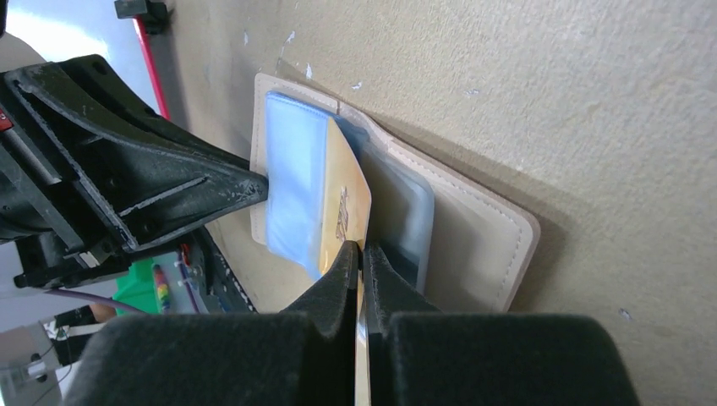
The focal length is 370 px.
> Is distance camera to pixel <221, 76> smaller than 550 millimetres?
yes
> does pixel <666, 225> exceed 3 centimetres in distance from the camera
yes
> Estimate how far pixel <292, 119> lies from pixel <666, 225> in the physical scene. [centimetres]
14.5 centimetres
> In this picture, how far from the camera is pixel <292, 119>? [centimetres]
17.4 centimetres
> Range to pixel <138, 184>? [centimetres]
19.8 centimetres
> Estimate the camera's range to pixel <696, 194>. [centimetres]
7.4 centimetres
